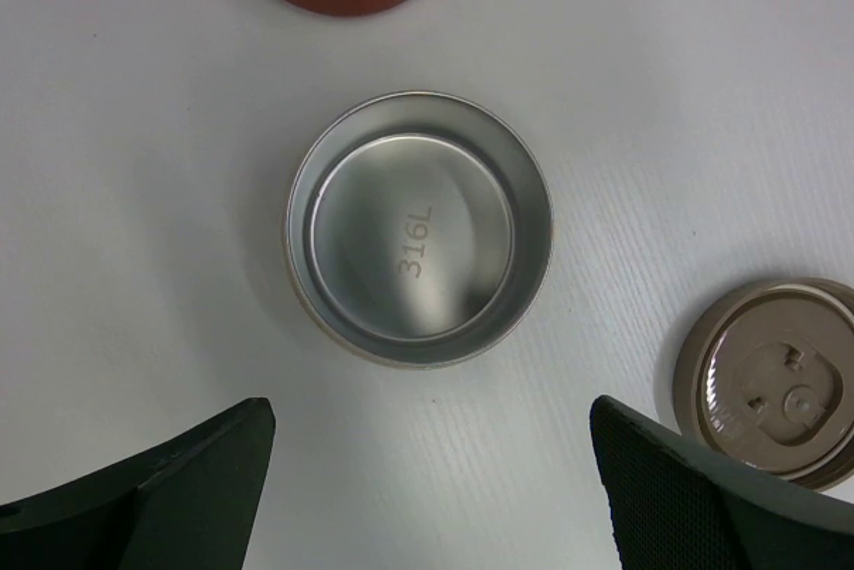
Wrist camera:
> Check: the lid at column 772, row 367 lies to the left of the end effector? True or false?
false
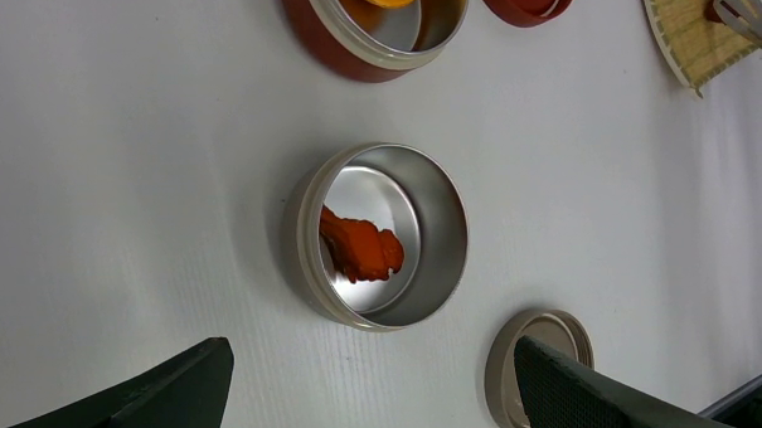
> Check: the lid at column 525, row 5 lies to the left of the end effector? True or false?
false
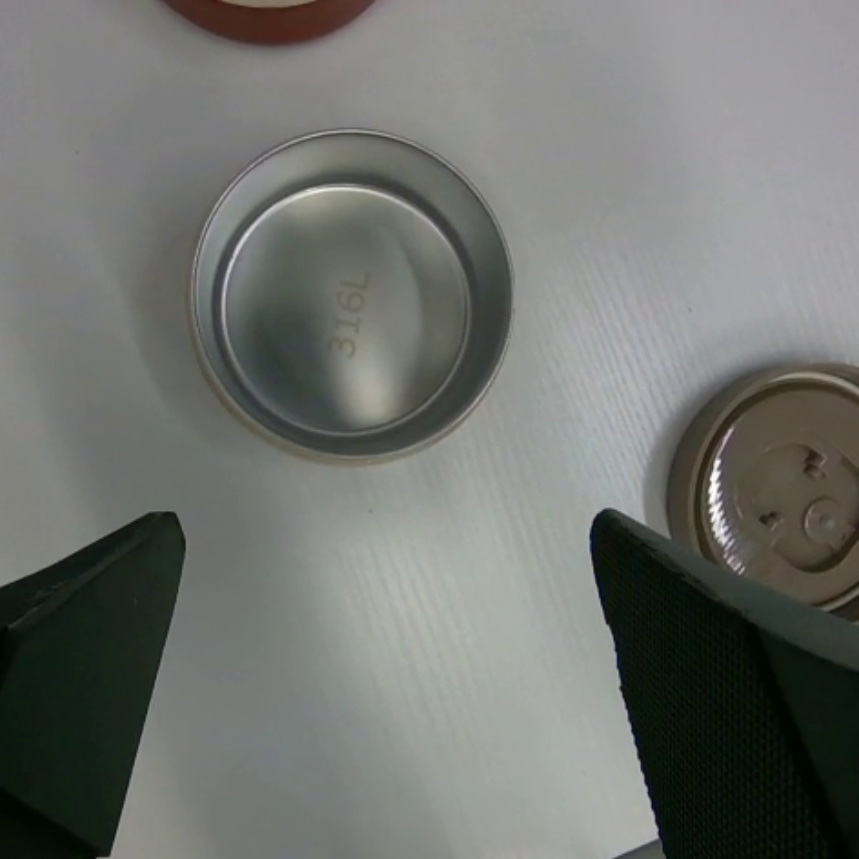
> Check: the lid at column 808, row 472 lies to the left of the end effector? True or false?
false
